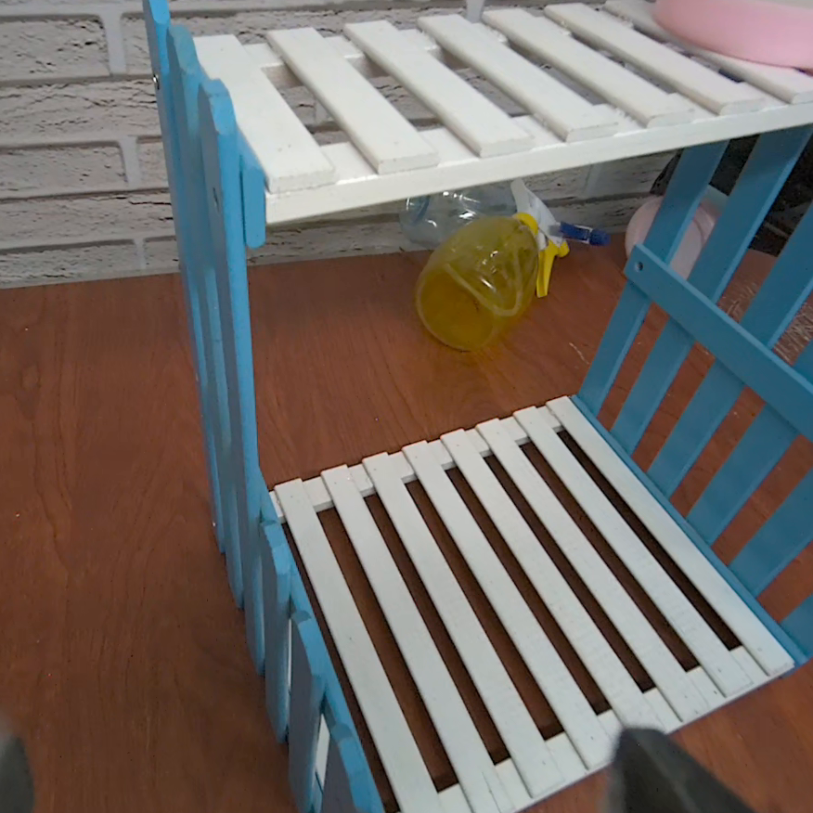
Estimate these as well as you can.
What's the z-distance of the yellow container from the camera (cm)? 51.4
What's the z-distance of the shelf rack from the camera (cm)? 16.3
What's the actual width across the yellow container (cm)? 12.1
